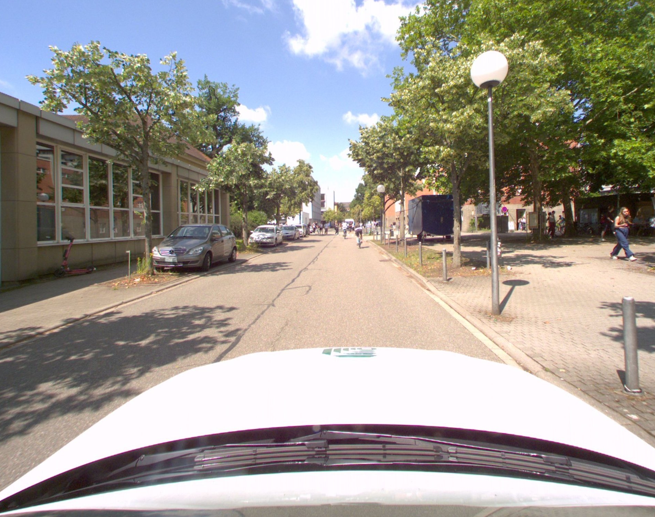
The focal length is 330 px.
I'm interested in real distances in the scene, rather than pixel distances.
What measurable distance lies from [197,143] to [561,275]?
34.9 ft

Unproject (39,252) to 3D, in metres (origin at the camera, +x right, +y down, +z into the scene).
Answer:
(-8.21, -0.22, 10.04)

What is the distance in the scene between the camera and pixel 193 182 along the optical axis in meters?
20.0

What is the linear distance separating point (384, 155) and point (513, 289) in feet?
42.0

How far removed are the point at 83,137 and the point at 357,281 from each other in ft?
28.0

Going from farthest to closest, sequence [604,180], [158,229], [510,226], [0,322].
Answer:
[510,226] > [604,180] > [158,229] > [0,322]

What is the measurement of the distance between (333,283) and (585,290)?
527 centimetres

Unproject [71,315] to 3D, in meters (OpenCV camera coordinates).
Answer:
(-4.43, 0.94, 6.21)

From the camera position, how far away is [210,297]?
7403mm

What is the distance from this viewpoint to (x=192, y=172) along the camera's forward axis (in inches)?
743

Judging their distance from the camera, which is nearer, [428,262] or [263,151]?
[428,262]

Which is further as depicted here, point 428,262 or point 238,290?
point 428,262

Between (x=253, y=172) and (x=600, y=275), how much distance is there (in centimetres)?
1691

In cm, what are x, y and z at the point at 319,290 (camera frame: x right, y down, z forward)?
(-15, 68, 769)

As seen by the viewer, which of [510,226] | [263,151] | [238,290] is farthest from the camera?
[510,226]

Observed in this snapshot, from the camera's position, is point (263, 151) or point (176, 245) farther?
point (263, 151)

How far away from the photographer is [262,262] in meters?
14.0

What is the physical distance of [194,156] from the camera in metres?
30.6

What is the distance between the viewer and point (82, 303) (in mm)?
7029

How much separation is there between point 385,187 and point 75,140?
63.3 feet

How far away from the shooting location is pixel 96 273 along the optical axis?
11379 millimetres

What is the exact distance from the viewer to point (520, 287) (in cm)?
685

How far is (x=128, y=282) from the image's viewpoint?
9.11 metres
